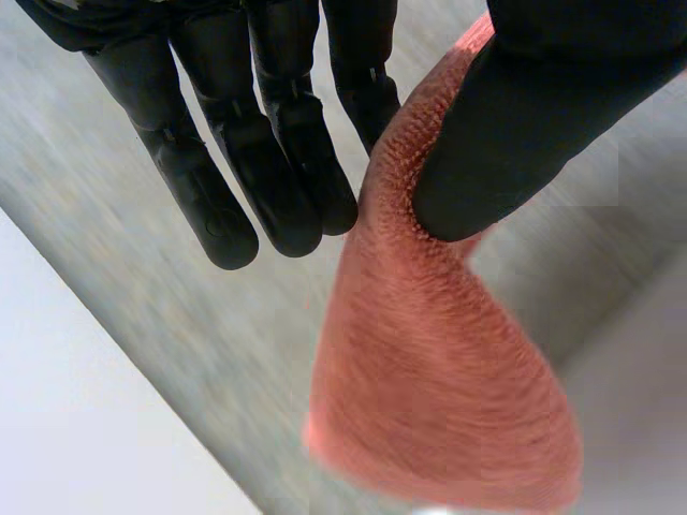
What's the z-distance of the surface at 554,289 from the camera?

roughly 0.553 metres

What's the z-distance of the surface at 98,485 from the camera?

roughly 0.392 metres

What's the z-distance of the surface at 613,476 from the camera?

roughly 0.345 metres

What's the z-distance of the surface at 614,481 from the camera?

roughly 0.340 metres

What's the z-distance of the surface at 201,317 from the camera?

roughly 0.560 metres

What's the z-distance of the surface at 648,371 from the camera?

roughly 0.417 metres

